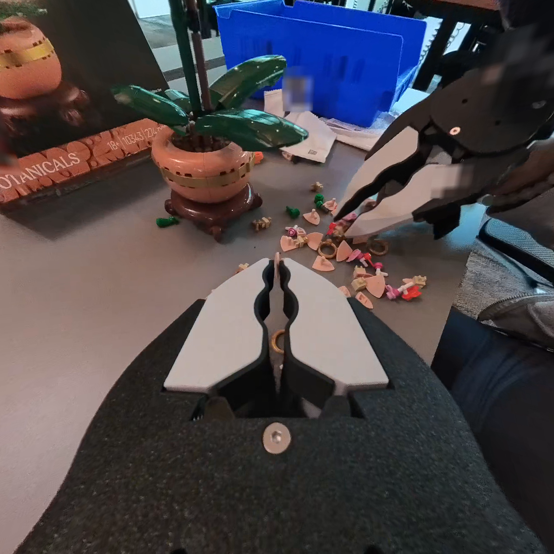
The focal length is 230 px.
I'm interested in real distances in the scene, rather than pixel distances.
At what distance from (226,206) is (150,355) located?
0.165 meters

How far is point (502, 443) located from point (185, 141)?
37.3 centimetres

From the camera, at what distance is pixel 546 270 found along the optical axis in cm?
31.3

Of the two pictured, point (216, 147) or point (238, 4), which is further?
point (238, 4)

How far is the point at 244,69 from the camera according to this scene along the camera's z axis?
184mm

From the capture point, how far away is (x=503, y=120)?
0.154 meters

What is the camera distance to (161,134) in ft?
0.606

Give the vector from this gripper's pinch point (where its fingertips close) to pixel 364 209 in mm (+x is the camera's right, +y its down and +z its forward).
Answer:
(98, -66, 116)

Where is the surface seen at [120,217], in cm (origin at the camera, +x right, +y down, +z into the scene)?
(-15.5, -5.9, 23.0)

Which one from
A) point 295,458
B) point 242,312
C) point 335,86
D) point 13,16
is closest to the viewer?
point 295,458

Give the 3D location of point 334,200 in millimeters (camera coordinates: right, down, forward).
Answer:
(62, -83, 253)

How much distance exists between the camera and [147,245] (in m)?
0.213

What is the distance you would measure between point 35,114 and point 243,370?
0.871 ft

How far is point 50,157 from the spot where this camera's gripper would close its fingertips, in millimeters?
217

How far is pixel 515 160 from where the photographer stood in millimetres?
151

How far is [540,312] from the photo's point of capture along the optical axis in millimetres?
272

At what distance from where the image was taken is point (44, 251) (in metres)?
0.202

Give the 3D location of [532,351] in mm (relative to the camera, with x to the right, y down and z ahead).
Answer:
(297, 86, 270)

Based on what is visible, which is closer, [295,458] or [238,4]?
[295,458]

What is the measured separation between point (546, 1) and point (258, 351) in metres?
0.190

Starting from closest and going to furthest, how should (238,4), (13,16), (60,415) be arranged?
(60,415) < (13,16) < (238,4)

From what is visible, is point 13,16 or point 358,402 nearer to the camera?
point 358,402

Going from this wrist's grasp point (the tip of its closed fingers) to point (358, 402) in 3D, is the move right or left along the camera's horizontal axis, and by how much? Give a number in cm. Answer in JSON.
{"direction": "right", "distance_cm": 2.1}

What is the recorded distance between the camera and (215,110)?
17.5 centimetres

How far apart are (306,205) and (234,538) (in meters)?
0.256

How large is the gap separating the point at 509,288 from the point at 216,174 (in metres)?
1.460

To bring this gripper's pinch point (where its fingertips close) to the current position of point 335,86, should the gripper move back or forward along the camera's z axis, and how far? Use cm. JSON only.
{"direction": "forward", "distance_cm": 19.7}
